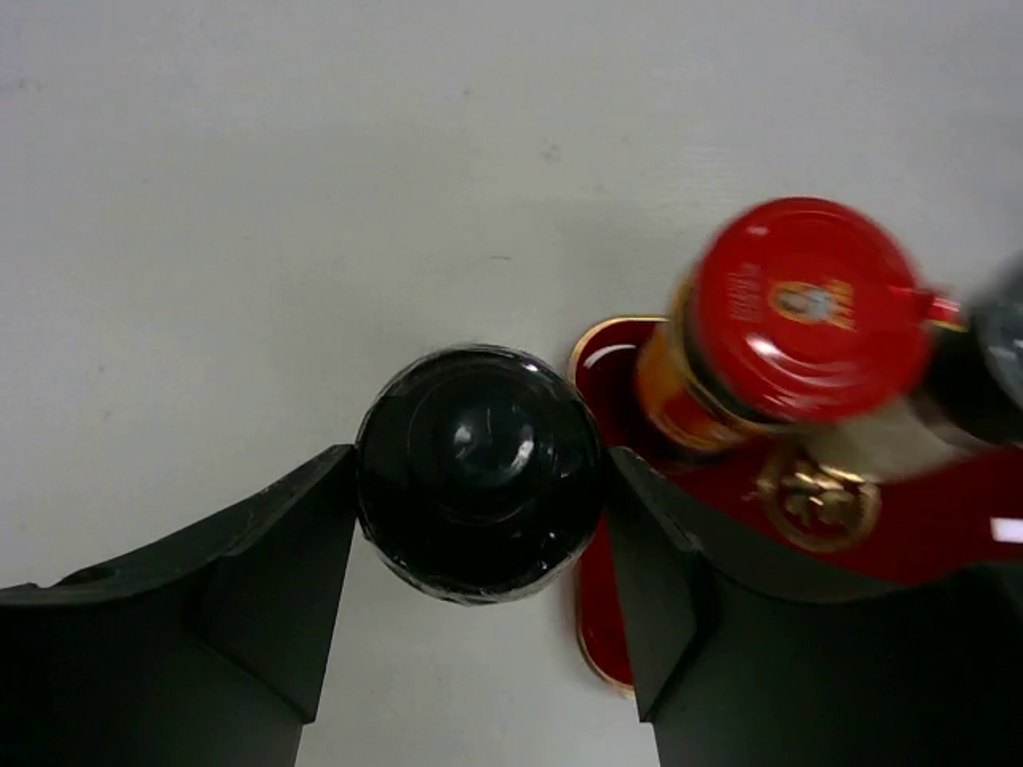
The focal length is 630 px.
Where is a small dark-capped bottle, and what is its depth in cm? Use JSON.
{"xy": [481, 449], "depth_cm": 12.9}
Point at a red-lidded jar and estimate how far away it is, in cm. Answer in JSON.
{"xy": [808, 312], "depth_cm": 17.4}
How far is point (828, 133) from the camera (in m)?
0.347
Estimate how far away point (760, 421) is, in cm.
18.4
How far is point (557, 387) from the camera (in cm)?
13.9
